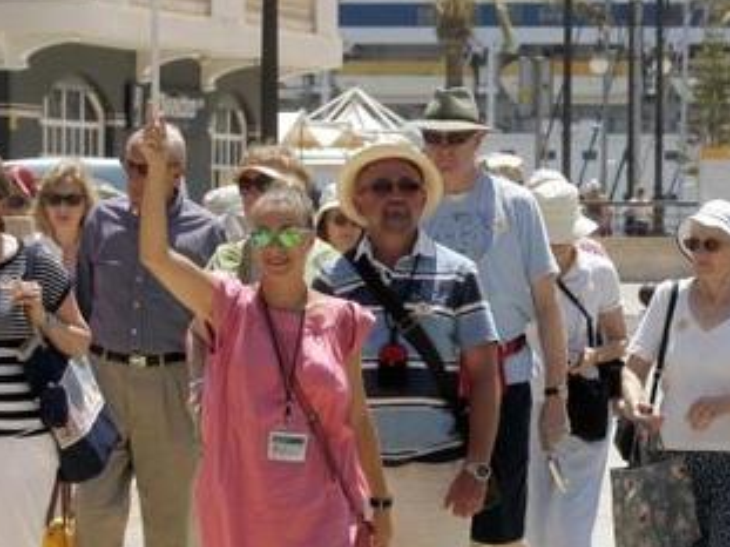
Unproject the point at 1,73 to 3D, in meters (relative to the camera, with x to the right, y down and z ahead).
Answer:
(-4.86, -2.67, 49.96)

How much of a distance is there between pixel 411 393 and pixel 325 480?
42.5 inches

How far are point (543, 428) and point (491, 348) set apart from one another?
1.46 meters

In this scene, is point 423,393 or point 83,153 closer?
point 423,393

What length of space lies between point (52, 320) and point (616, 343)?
2.56 m

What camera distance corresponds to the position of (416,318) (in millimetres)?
9726

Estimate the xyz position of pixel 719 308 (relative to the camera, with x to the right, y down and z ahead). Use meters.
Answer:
(1.06, 0.11, 11.04)

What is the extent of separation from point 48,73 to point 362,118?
743 cm

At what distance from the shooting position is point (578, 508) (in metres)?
11.9

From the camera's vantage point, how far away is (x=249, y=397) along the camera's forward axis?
8715 millimetres

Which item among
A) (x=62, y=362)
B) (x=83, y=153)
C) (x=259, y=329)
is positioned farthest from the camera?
(x=83, y=153)

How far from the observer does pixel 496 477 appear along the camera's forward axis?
10.6m

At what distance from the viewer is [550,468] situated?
11572mm

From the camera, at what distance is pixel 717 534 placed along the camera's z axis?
1088cm

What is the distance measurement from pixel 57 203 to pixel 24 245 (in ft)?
4.70

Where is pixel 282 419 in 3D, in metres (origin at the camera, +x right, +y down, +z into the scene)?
(-0.19, 0.34, 8.70)

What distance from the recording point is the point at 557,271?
11.7 m

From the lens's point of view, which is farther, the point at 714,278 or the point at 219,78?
the point at 219,78

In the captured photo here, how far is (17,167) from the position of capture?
14.0 meters

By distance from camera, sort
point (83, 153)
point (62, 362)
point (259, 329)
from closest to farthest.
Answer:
point (259, 329) < point (62, 362) < point (83, 153)

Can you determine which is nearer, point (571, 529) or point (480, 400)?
point (480, 400)

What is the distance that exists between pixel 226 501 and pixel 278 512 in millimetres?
133

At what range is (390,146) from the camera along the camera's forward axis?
32.0ft
